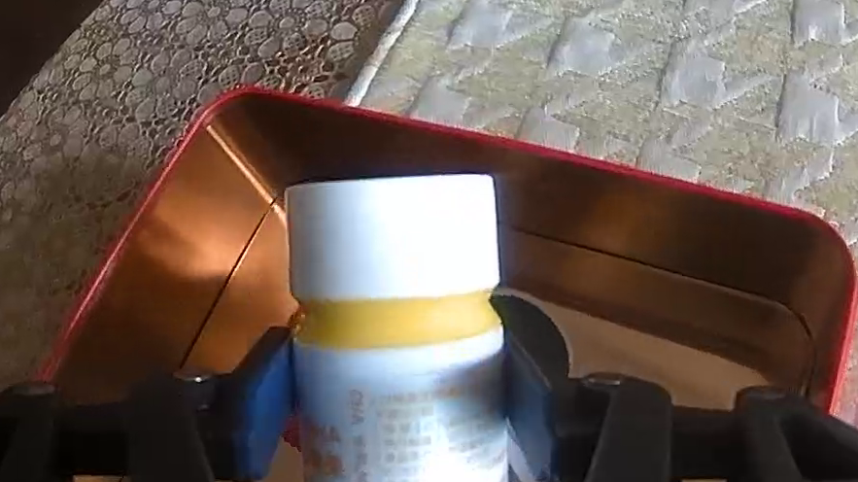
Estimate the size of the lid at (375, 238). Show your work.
Actual span ≈ 3.5 cm
Opposite edges: (290, 243), (498, 233)
Span in pixels = sqrt((498 - 290)^2 + (243 - 233)^2) = 208 px
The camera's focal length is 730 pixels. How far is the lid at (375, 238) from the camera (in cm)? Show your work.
Depth = focal length * actual span / span in pixels = 730 * 3.5 / 208 = 12.3 cm
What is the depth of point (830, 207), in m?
0.199
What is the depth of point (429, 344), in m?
0.115
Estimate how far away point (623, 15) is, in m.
0.264
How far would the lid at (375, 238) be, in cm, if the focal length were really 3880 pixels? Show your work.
Depth = focal length * actual span / span in pixels = 3880 * 3.5 / 208 = 65.3 cm
